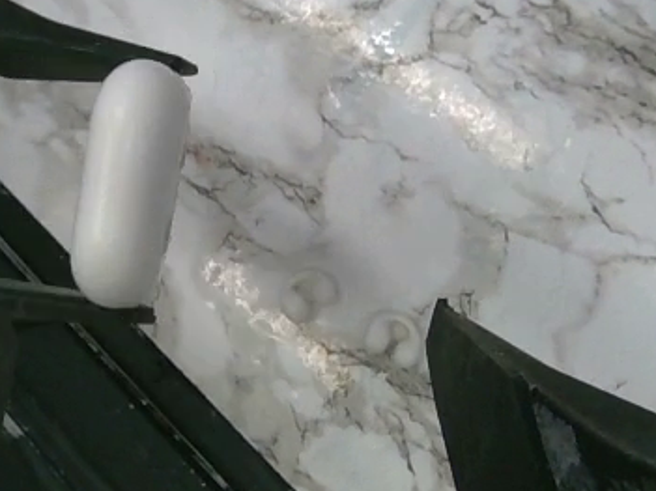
i need the depth for pixel (623, 236)
In centimetres, please. Leave out the unit.
=> 32.8
Range to pixel (593, 342) in centimetres? Leave out the unit.
=> 32.9
Camera distance of pixel (191, 251) in centimetres? Leave out the unit.
=> 38.1
So how far away from us is pixel (653, 116) in this picture in centimetres? Leave out the unit.
=> 32.7
Distance of pixel (653, 116) relative to pixel (400, 215) in centimetres? Leave out the unit.
=> 11.5
What's the camera depth reading for pixel (400, 215) in centimetres? Leave out the unit.
=> 35.3
